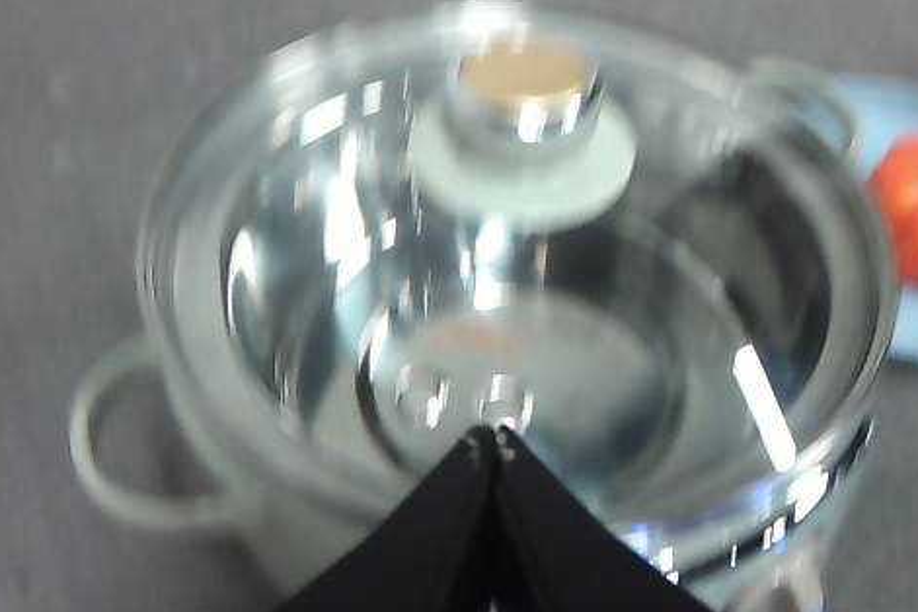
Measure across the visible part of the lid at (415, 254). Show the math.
Physical span ≈ 24.2 cm
Endpoints: (141, 246), (889, 270)
Apparent span = √((889 − 141)² + (270 − 246)²) = 748 px
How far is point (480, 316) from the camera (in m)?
0.413
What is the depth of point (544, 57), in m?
0.263
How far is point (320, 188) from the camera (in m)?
0.355
